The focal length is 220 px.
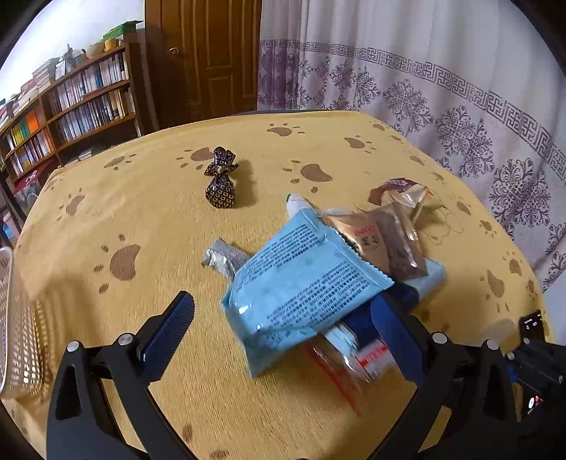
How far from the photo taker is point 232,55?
112.4 centimetres

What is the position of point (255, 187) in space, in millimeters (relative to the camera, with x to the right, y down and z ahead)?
(-30, -52, 251)

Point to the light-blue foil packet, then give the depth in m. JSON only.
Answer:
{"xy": [301, 283], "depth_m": 0.119}

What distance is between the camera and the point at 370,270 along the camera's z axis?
4.65 inches

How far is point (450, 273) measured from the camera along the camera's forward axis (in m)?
0.181

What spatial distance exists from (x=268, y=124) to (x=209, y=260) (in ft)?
1.006

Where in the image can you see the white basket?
[18, 326]

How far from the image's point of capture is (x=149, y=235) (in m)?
0.194

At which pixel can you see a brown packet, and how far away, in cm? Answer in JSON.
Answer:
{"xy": [386, 241], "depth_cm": 14.1}

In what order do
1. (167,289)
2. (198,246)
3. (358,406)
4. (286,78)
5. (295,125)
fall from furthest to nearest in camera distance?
(286,78) > (295,125) > (198,246) > (167,289) > (358,406)

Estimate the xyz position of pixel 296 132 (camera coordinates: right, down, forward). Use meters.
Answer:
(0.027, -0.176, 0.358)

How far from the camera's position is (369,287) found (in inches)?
4.30

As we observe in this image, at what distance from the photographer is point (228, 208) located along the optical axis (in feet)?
0.737

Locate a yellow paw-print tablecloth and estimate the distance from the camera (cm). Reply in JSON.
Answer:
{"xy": [149, 198], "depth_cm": 22.9}

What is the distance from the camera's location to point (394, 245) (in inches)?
5.53

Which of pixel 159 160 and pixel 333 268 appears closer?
pixel 333 268

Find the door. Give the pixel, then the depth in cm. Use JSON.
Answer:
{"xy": [212, 53], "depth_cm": 107.1}

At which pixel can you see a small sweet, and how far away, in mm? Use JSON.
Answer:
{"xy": [220, 184], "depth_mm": 209}

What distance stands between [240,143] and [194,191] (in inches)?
5.12

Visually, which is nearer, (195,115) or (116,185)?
(116,185)

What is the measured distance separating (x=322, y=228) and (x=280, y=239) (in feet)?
0.093

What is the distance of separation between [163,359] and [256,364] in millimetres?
61

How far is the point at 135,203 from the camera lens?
222mm
